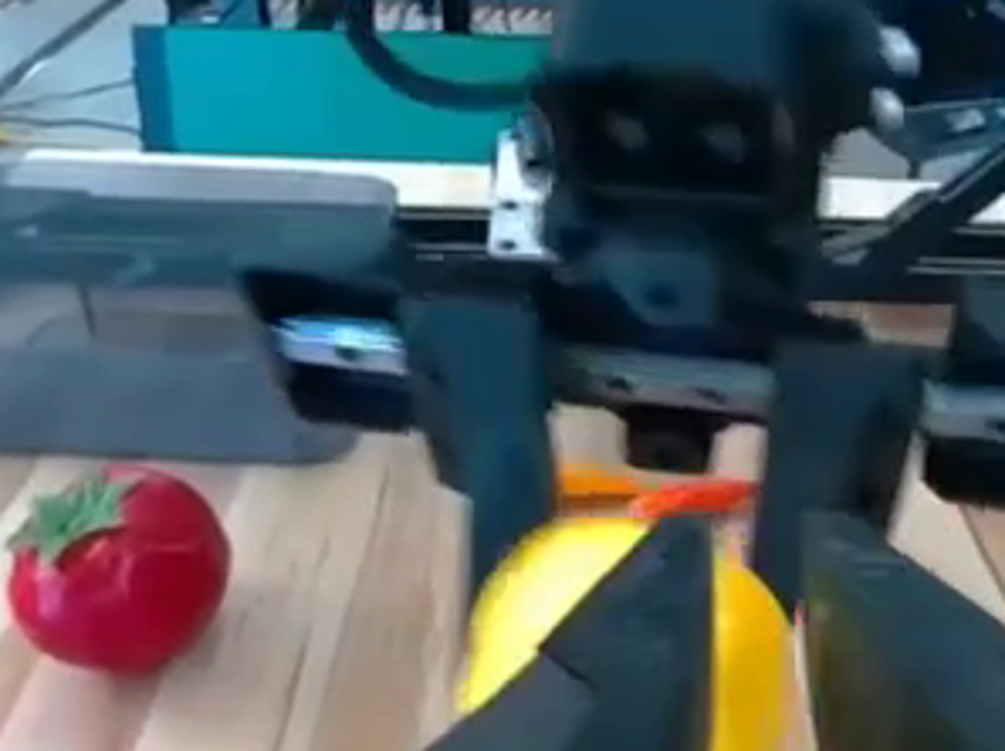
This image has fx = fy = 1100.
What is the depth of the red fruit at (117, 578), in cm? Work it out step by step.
Physical span ≈ 6.6 cm
Edge pixels: (110, 671), (126, 469)
Span in the image = √((126 − 110)² + (671 − 469)²) = 203 px
Depth = focal length × physical span ÷ span in the image = 1100 × 6.6 ÷ 203 = 35.8 cm
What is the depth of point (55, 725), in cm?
35.5
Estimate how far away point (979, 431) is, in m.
0.229
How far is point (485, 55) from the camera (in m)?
1.482
